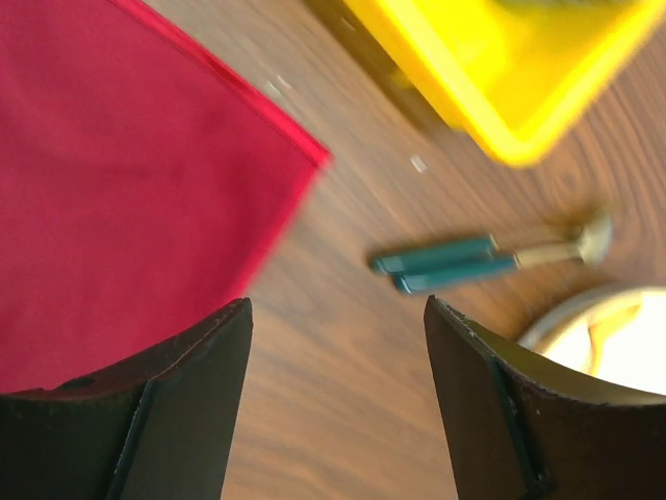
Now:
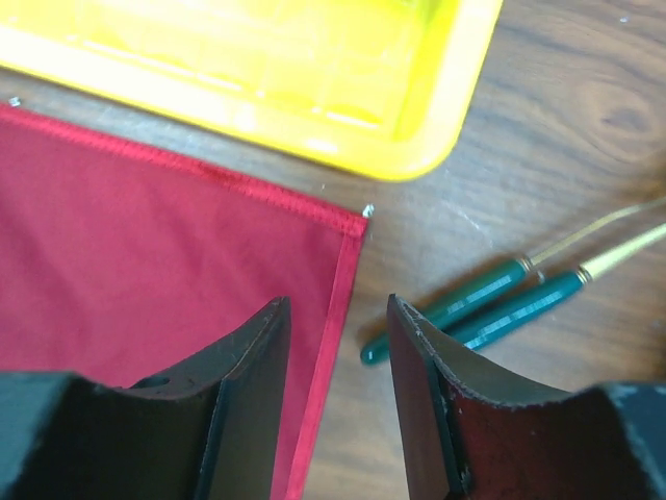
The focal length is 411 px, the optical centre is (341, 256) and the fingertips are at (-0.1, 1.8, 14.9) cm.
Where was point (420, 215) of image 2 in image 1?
[448, 185]
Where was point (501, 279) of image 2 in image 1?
[472, 248]
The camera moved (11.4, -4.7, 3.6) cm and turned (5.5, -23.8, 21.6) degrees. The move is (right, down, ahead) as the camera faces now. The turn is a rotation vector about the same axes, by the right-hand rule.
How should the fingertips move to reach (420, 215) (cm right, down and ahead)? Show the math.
Same point in image 1: (448, 185)
Lens distortion: small
With the camera's turn undone = (448, 185) rotated by (-5.5, 23.8, -21.6) degrees = (621, 137)
Disparity in x = 621 - 420 = 201 px
Pixels from centre = 621 - 341 = 280 px
Depth = (focal length · move right - pixels from centre · move ahead) / disparity = (411 · 11.4 - 280 · 3.6) / 201 = (4685.4 - 1008) / 201 = 3677.4 / 201 = 18.3 cm
Right of the camera = (x - centre x) · depth / focal length = (420 - 341) · 18.3 / 411 = 3.5 cm
Down from the camera = (y - centre y) · depth / focal length = (215 - 256) · 18.3 / 411 = -1.8 cm
Offset = (right, down, depth) - fingertips = (3.5, -1.8, 18.3) - (-0.1, 1.8, 14.9) = (3.6, -3.6, 3.4) cm
Between the fingers? no
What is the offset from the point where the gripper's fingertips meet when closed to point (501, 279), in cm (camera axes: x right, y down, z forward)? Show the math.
Same point in image 1: (472, 248)
Lens distortion: small
With the camera's turn undone = (472, 248) rotated by (-5.5, 23.8, -21.6) degrees = (690, 192)
Disparity in x = 690 - 501 = 189 px
Pixels from centre = 690 - 341 = 349 px
Depth = (focal length · move right - pixels from centre · move ahead) / disparity = (411 · 11.4 - 349 · 3.6) / 189 = (4685.4 - 1256.4) / 189 = 3429 / 189 = 18.1 cm
Right of the camera = (x - centre x) · depth / focal length = (501 - 341) · 18.1 / 411 = 7.0 cm
Down from the camera = (y - centre y) · depth / focal length = (279 - 256) · 18.1 / 411 = 1.0 cm
Offset = (right, down, depth) - fingertips = (7.0, 1.0, 18.1) - (-0.1, 1.8, 14.9) = (7.1, -0.8, 3.2) cm
Between the fingers? no
